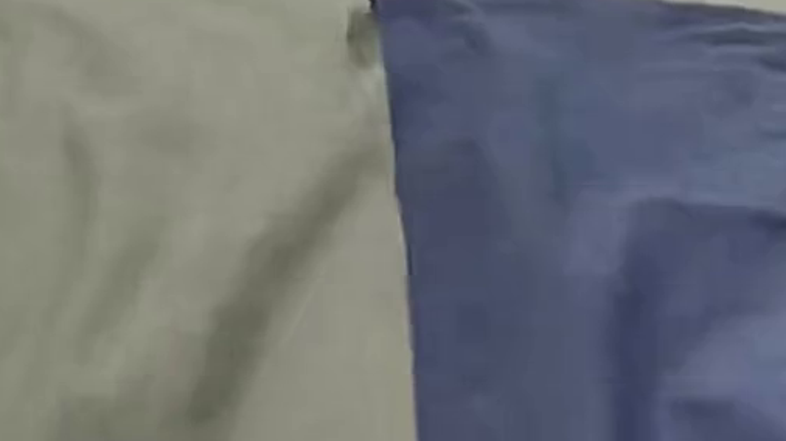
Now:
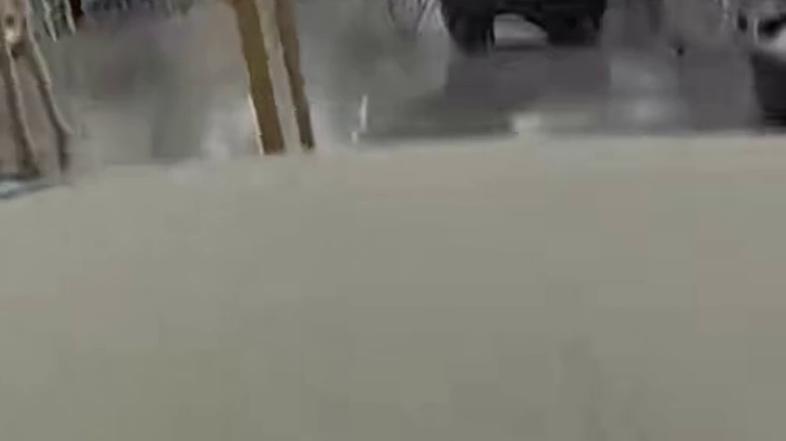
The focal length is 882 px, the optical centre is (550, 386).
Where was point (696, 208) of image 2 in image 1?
out of view
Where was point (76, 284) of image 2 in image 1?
out of view
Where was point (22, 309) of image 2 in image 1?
out of view
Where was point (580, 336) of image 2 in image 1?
out of view
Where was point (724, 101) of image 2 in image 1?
out of view
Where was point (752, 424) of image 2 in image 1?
out of view
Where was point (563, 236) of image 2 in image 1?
out of view
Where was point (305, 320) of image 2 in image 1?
out of view
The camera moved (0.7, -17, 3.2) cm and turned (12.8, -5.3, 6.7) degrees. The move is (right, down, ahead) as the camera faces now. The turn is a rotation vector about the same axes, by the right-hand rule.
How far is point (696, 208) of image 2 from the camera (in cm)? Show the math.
Same point in image 1: out of view, so can't triangulate
Depth ≈ 77.7 cm
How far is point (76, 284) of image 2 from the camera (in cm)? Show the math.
Same point in image 1: out of view, so can't triangulate
Depth ≈ 68.2 cm
